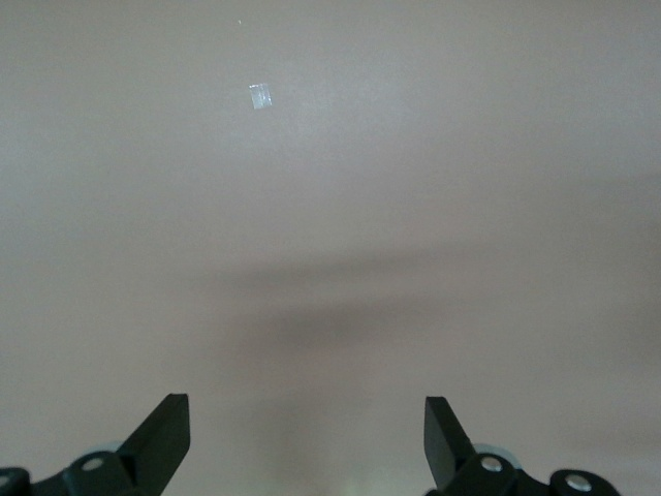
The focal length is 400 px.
So which is further, point x=160, y=53 or point x=202, y=425? point x=202, y=425
If I drew a straight line from point x=439, y=145 to point x=418, y=209, how long would it be in inches? Round it. 4
Need depth of point x=439, y=145 from the camera. Give it in inches. Round it. 21
How far away from the viewer does point x=634, y=51 sit in inches? Round it. 20
Point x=418, y=209 is how far from the camera in inches? Round it. 22
How far does point x=468, y=266 lie from the point of view of this shot in inches? Round it. 23
